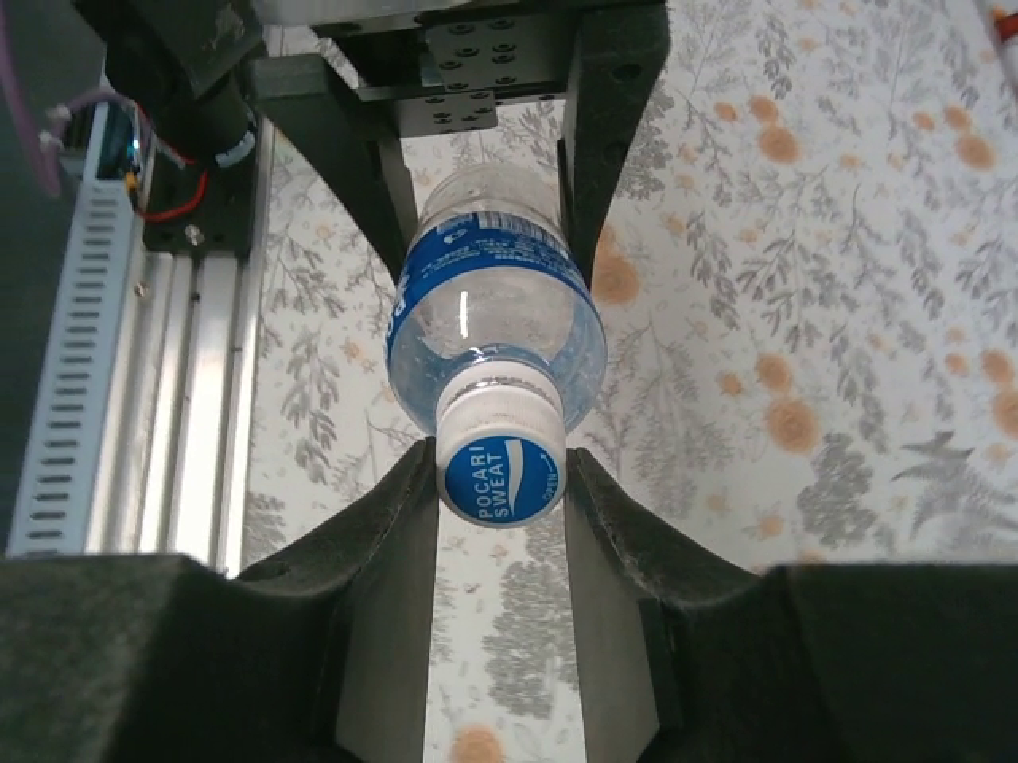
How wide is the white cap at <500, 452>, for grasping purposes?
approximately 2.8 centimeters

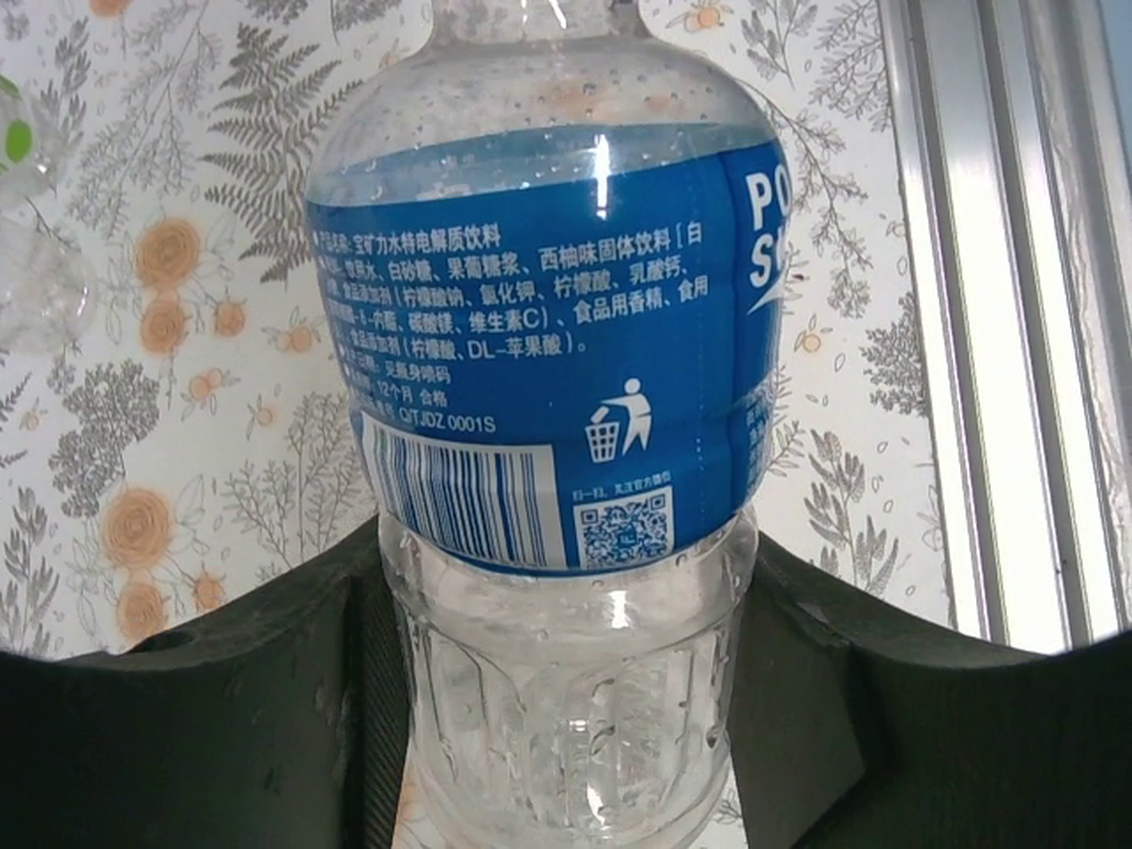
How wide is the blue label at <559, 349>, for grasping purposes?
approximately 5.3 centimeters

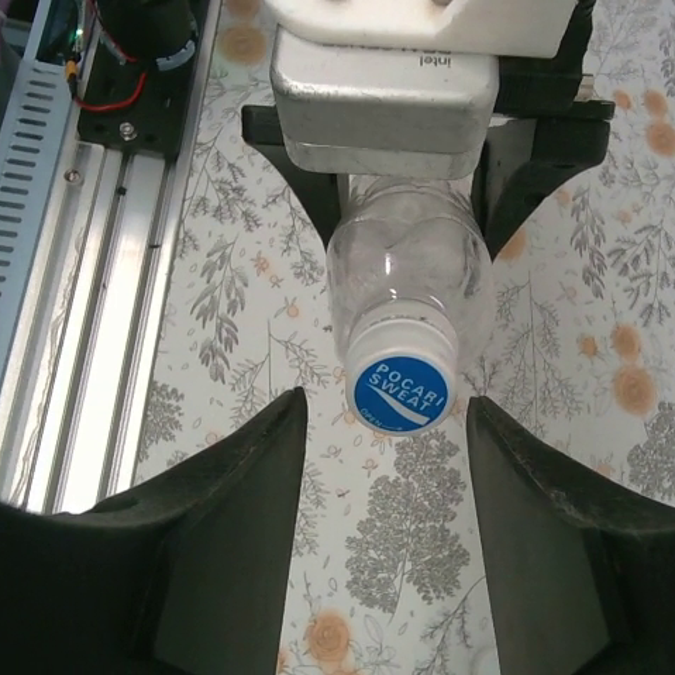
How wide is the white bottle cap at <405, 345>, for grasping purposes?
approximately 2.9 centimeters

